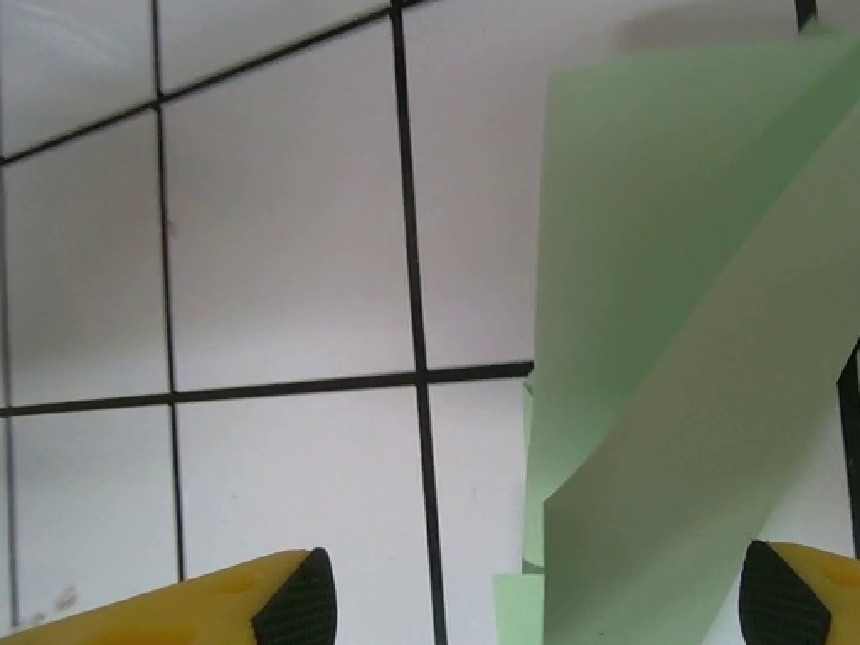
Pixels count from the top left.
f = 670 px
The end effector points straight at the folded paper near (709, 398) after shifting 3.5 cm right and 0.3 cm up.
